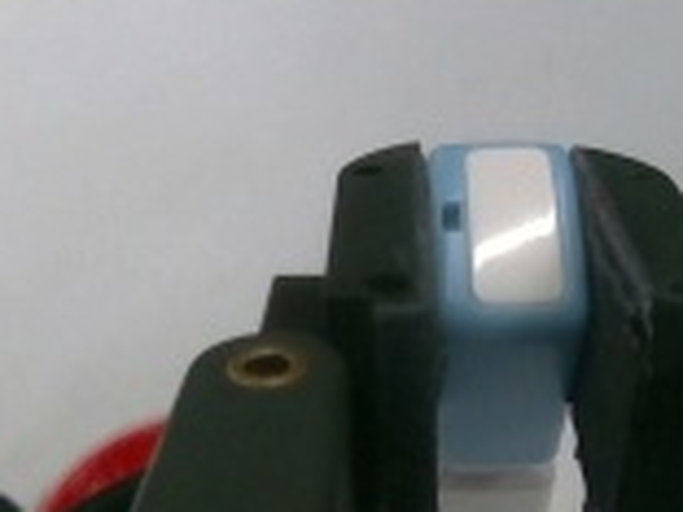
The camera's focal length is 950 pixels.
1. What is the distance between the camera and point (x=571, y=365) in centimeters? Leave out the unit.
9.3
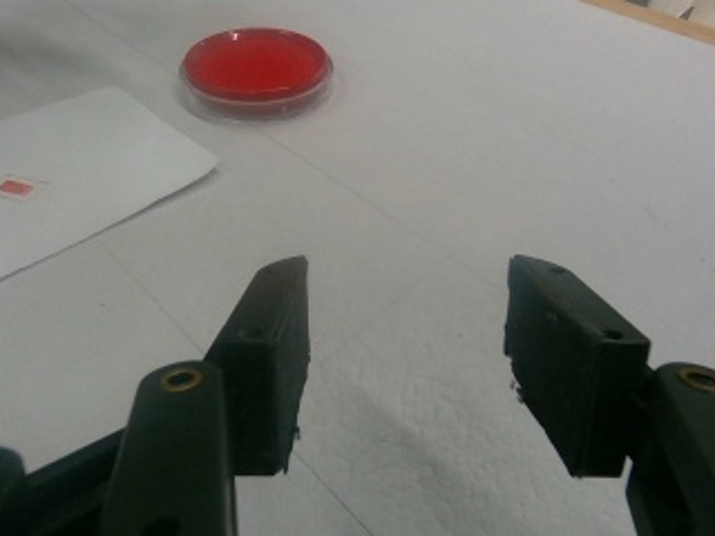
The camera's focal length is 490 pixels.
2. What is the distance between the camera and point (x=289, y=496) in centimeters? Leave out the unit.
12.7
